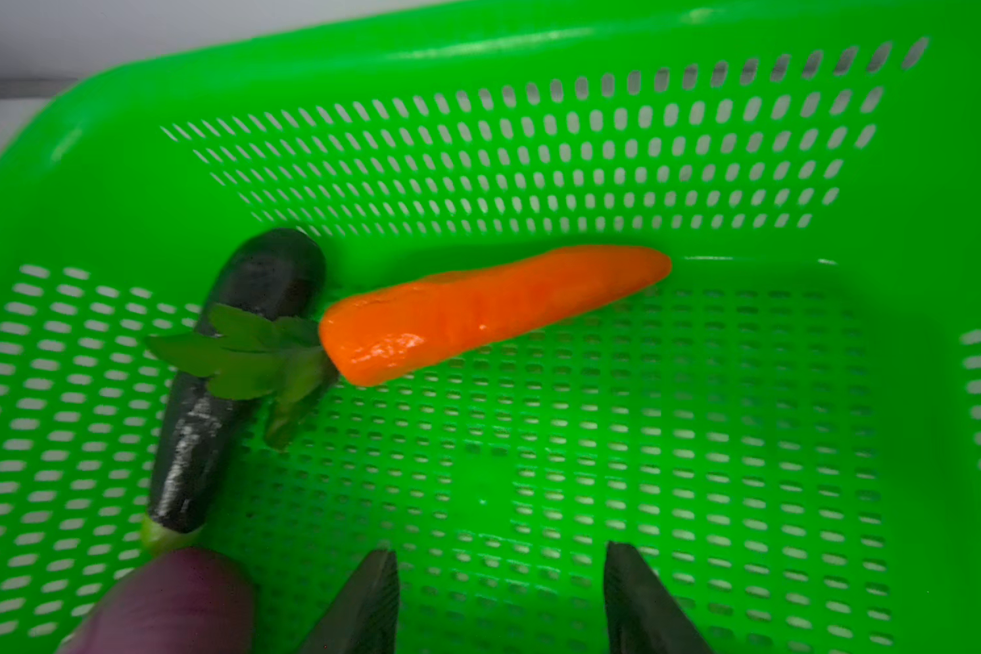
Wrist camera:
is the claw on the right of the orange toy carrot? Reply YES or NO.
Answer: YES
After the gripper moves 18 cm in its pointing direction, are the fingertips beyond the point level with the orange toy carrot? Reply YES or NO.
Answer: YES
